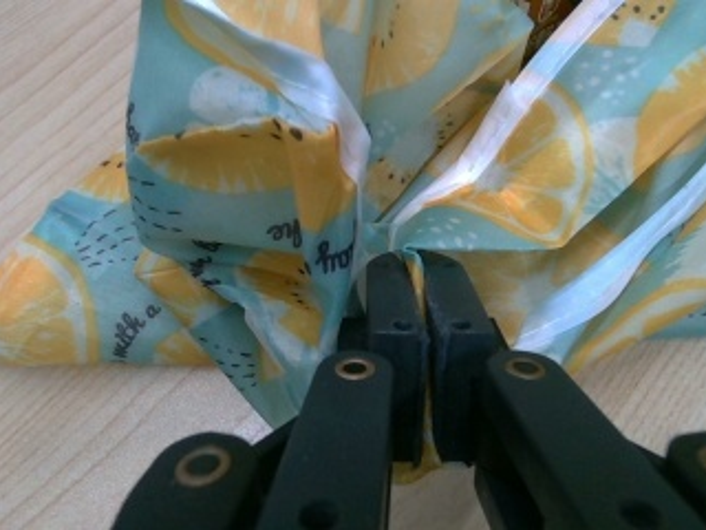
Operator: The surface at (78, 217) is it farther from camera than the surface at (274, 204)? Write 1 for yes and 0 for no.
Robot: 1
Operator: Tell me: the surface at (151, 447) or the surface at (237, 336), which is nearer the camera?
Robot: Closer: the surface at (237, 336)
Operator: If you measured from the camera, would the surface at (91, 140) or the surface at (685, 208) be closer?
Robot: Closer: the surface at (685, 208)
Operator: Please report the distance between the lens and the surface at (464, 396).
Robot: Approximately 7.8 cm.
